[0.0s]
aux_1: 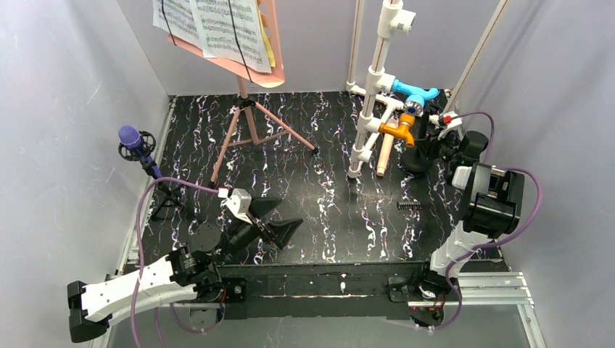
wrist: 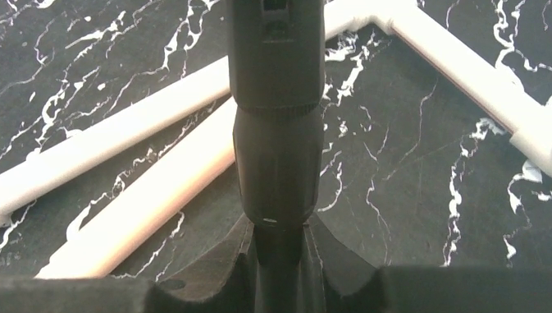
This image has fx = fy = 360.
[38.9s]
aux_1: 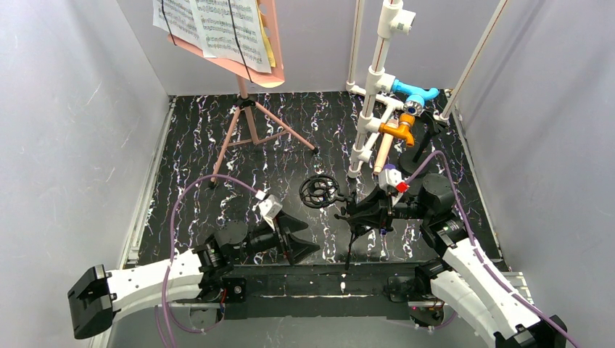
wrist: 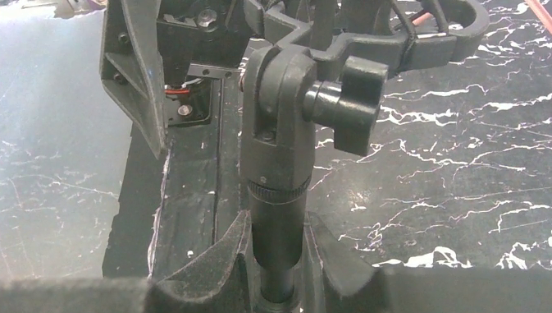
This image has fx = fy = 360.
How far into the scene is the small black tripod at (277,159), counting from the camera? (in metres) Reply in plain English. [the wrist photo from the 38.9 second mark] It's about 0.102 metres away.
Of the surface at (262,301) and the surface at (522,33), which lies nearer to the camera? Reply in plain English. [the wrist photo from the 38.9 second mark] Pretty sure it's the surface at (262,301).
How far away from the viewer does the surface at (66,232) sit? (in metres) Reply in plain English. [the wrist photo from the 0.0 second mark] Approximately 0.245 metres.
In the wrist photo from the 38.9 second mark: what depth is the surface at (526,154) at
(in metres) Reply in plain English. Its depth is about 0.403 metres.
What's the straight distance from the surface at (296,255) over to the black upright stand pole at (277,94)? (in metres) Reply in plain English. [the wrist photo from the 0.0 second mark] approx 0.061 metres
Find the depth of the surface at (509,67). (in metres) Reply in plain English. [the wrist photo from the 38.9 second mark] That's 0.494 metres.
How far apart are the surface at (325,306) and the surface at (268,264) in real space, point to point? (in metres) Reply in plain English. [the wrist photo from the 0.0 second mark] 0.035 metres or so.
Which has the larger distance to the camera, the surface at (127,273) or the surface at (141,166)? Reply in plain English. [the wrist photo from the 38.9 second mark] The surface at (141,166) lies farther out.
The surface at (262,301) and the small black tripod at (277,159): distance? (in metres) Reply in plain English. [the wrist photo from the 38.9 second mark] approx 0.068 metres
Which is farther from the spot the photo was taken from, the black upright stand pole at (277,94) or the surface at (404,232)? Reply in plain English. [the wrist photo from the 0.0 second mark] The more distant is the surface at (404,232).
